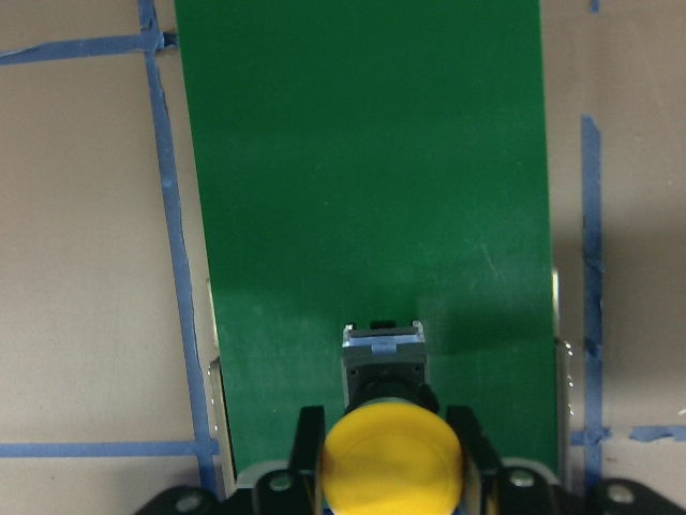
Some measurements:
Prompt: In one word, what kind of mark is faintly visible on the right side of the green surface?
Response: Scratch

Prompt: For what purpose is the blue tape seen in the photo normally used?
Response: It is normally used to mask or mark off areas of a surface.

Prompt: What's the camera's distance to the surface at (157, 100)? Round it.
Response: 0.29 meters

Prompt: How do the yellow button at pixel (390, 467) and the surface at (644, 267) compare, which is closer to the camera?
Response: The yellow button at pixel (390, 467)

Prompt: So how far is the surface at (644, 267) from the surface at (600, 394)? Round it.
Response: 0.08 meters

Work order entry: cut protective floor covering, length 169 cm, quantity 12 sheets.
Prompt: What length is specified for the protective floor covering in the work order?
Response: 169 cm

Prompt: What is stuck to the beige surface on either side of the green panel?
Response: Strips of blue tape

